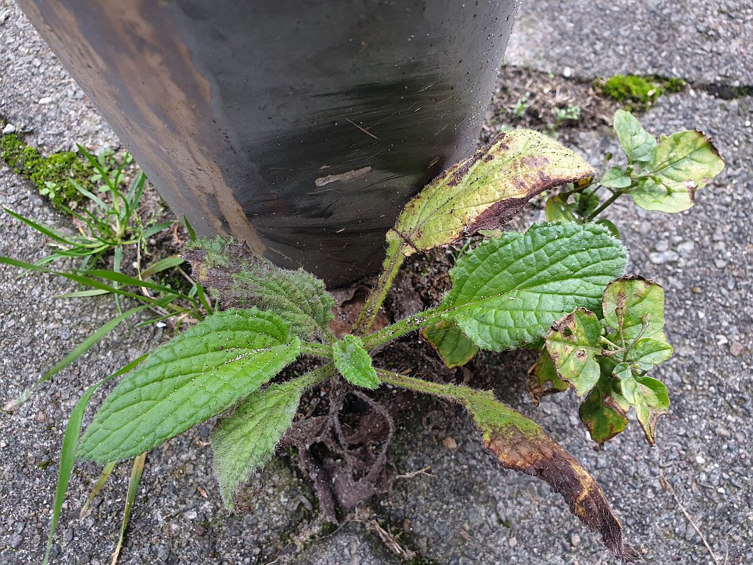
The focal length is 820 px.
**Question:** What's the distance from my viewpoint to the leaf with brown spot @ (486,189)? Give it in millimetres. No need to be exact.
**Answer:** 274mm

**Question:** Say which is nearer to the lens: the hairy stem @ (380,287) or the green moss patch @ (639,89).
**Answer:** The hairy stem

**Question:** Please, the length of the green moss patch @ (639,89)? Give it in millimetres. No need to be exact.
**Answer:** 40mm

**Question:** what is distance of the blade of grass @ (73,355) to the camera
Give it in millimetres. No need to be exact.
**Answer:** 245mm

